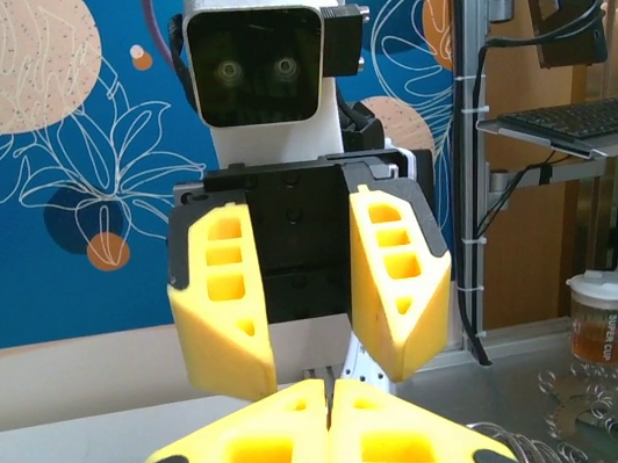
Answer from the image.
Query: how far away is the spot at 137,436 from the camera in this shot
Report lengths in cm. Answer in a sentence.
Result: The z-distance from the camera to the spot at 137,436 is 67.4 centimetres.
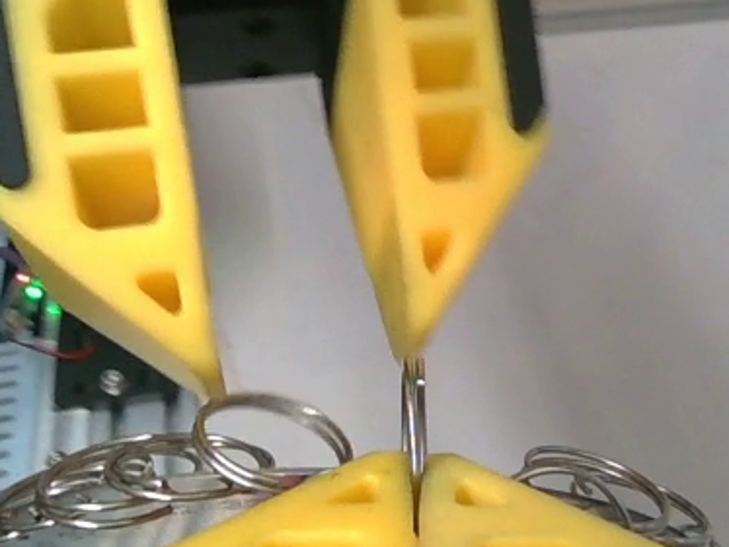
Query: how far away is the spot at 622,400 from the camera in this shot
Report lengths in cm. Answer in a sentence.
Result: The z-distance from the camera to the spot at 622,400 is 45.5 centimetres.
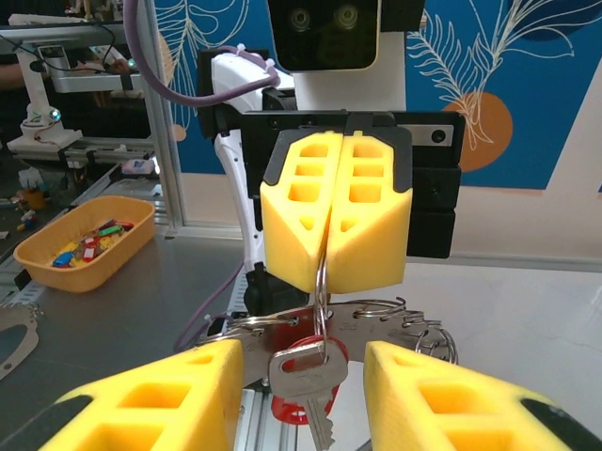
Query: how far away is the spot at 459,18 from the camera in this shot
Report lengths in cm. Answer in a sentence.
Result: The z-distance from the camera to the spot at 459,18 is 60.6 centimetres.
